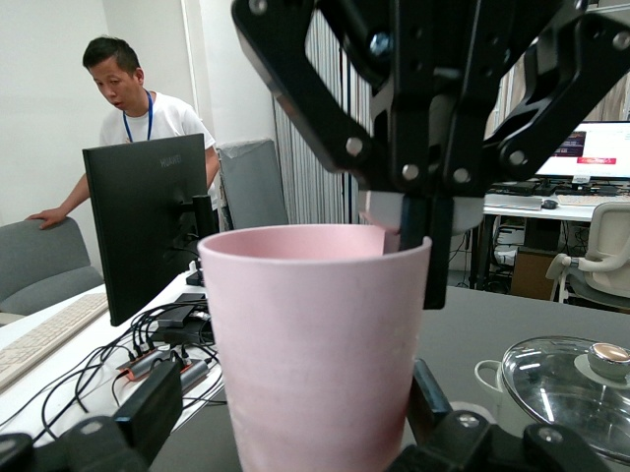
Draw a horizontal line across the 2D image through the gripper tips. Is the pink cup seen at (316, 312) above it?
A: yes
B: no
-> A: yes
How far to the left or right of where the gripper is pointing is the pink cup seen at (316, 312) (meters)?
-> 0.010m right
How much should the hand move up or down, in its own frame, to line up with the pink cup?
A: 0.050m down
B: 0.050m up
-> B: 0.050m up
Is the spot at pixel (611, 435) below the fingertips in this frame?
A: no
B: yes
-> B: yes
